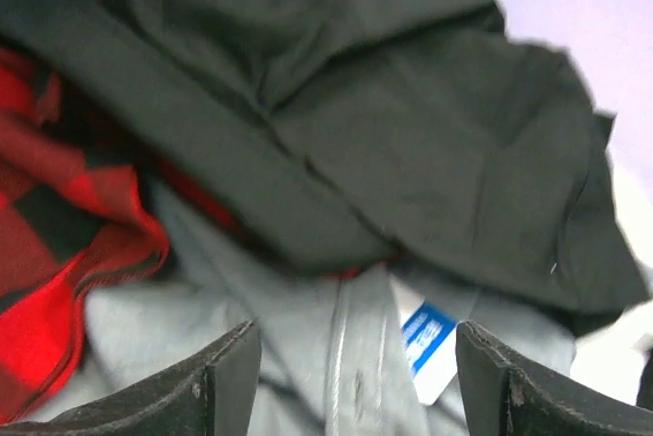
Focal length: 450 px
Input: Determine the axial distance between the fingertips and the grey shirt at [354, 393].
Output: 0.6 centimetres
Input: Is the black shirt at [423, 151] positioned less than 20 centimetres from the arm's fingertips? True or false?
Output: true
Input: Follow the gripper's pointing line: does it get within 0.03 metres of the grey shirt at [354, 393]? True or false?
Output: false
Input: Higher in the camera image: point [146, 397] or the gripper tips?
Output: the gripper tips
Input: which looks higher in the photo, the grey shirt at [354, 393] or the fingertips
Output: the fingertips
